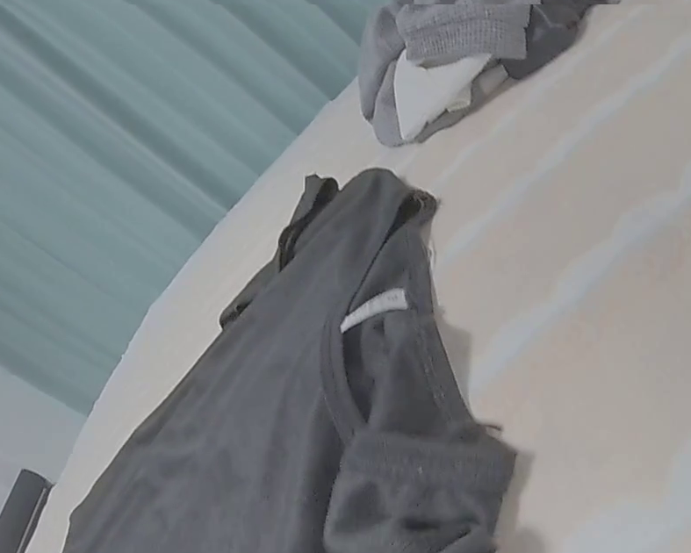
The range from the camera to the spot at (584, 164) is 0.19m.
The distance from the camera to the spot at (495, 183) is 0.24m.
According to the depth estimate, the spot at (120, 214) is 1.78m from the camera.
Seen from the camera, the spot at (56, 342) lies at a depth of 2.15m.
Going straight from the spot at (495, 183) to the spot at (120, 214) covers 1.83m.
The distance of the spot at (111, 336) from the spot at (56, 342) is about 0.34m.
